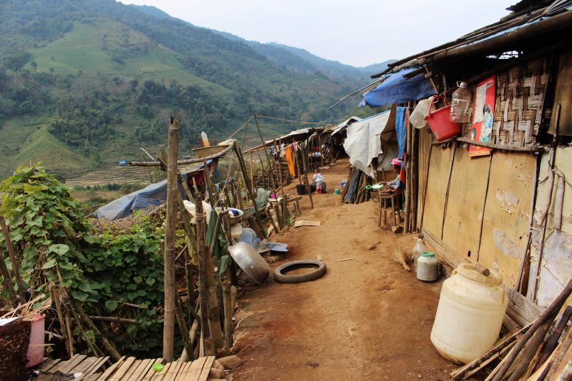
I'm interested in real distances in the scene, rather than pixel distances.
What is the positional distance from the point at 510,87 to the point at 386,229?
5420 mm

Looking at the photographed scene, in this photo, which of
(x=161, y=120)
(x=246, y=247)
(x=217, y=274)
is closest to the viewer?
(x=217, y=274)

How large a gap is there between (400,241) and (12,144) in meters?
41.7

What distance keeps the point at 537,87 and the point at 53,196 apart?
5.86 meters

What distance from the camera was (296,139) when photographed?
25406 millimetres

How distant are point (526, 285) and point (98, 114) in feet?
157

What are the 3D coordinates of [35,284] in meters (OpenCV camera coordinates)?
(-3.14, 1.18, 4.47)

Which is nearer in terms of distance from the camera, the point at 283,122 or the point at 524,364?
the point at 524,364

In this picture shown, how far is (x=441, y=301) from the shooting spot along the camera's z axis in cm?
356

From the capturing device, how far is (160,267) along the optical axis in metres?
6.19

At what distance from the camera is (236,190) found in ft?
34.2

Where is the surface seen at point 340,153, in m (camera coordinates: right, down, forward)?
(4.16, -2.85, 27.48)

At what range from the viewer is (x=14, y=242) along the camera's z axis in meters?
4.58

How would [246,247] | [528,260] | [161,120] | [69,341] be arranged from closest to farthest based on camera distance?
[528,260]
[69,341]
[246,247]
[161,120]

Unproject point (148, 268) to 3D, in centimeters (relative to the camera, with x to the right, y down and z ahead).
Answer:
(-231, 131, 602)

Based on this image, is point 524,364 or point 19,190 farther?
point 19,190

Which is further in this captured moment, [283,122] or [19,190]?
[283,122]

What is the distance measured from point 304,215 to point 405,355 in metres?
8.60

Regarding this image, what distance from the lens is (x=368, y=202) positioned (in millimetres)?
12047

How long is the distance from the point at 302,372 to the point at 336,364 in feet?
1.28

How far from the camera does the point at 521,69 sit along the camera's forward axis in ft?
12.0

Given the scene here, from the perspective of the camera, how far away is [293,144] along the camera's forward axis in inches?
833

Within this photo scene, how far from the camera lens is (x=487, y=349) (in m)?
3.28
